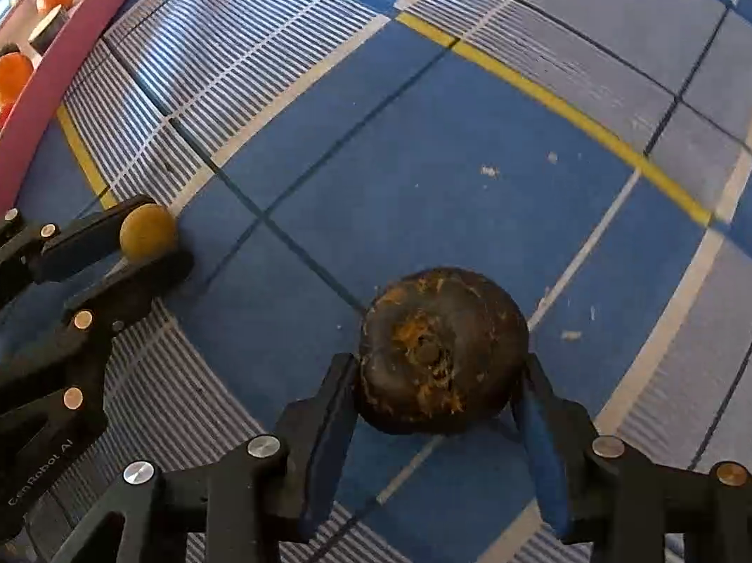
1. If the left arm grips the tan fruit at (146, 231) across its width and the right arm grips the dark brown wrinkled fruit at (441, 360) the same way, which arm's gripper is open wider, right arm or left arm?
right arm
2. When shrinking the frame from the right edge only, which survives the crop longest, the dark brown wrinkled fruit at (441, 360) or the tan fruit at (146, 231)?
the tan fruit
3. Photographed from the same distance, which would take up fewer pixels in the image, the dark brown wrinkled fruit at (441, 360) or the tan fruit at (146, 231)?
the tan fruit
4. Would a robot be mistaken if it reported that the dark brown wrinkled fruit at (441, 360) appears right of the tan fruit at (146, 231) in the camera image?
no
